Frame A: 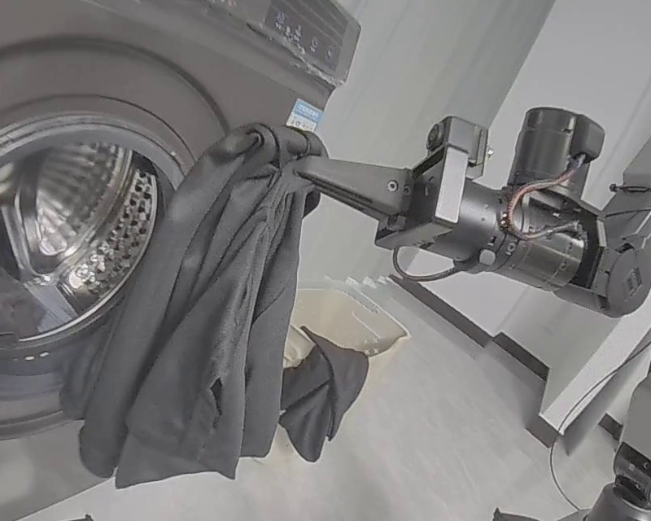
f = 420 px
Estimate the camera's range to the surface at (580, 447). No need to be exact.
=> 1.9 meters
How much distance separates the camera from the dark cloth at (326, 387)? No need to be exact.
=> 0.8 meters
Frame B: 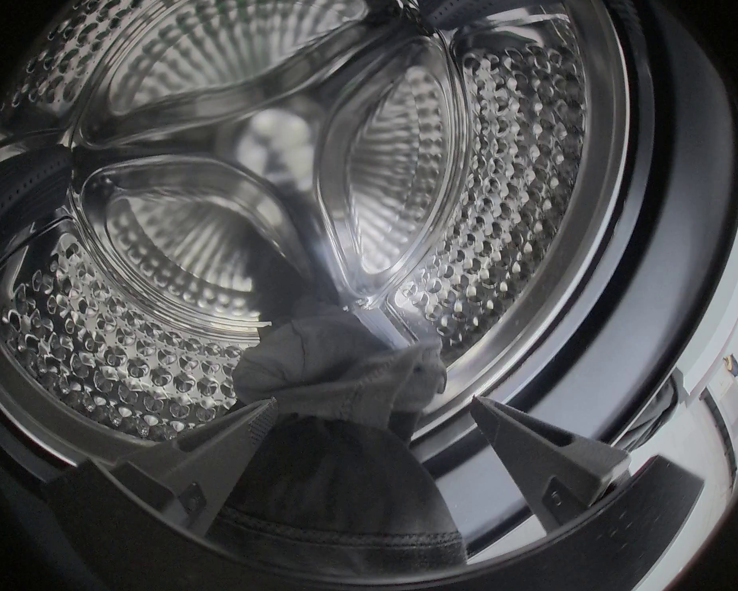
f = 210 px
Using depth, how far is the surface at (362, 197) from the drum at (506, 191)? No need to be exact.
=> 0.2 meters
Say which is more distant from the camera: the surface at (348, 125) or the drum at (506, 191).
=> the drum at (506, 191)
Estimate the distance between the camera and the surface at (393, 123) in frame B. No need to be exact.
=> 0.2 meters
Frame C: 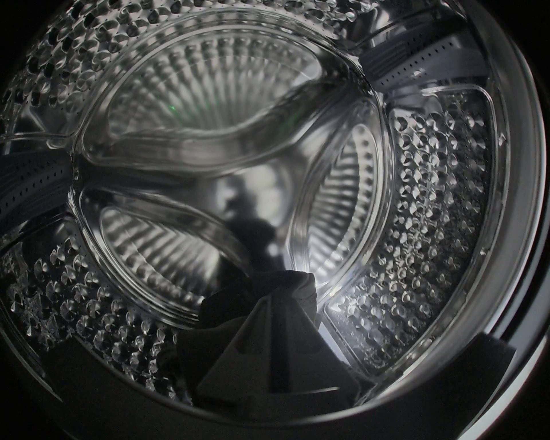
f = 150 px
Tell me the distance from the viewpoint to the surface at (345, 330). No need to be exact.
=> 0.2 meters
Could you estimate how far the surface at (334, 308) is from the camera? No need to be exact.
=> 0.3 meters
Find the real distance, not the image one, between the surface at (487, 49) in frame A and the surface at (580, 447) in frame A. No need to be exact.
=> 2.0 meters
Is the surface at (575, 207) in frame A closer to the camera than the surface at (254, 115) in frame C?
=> no
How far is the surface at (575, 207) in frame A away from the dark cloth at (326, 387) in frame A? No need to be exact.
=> 0.6 meters
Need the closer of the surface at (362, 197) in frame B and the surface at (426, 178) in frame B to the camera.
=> the surface at (362, 197) in frame B
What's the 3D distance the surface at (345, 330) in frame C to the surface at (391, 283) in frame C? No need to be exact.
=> 0.1 meters
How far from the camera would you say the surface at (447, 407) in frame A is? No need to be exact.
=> 1.6 meters
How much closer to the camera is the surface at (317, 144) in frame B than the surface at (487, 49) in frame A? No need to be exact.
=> 1.7 meters
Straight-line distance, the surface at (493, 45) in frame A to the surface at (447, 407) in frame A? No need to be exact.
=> 1.7 meters
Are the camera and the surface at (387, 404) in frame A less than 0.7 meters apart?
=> no
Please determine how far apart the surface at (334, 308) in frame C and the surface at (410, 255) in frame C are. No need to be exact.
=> 0.2 meters
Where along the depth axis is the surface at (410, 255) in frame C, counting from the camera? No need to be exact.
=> 0.2 meters
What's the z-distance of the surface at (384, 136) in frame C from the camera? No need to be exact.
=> 0.2 meters
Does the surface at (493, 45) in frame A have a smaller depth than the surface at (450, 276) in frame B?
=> no
